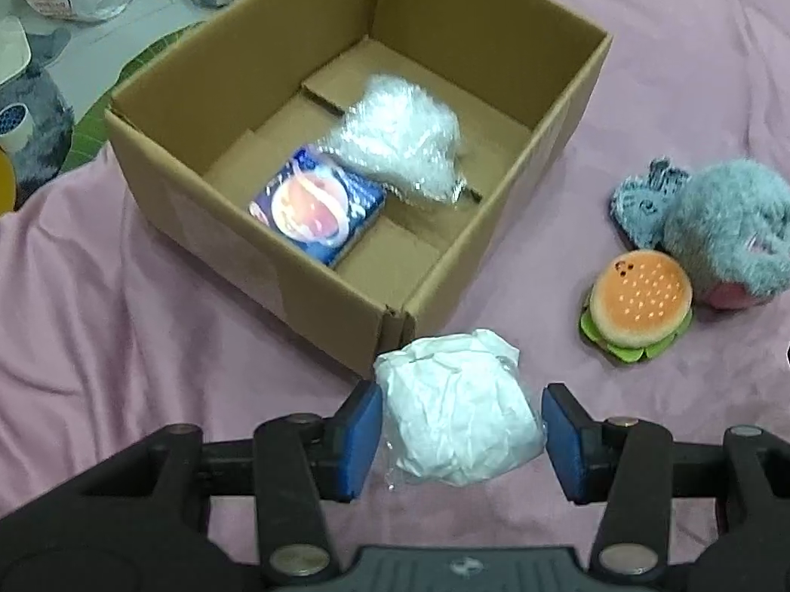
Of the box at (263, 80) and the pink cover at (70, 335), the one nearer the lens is the pink cover.
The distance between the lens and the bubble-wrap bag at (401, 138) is 11 inches.
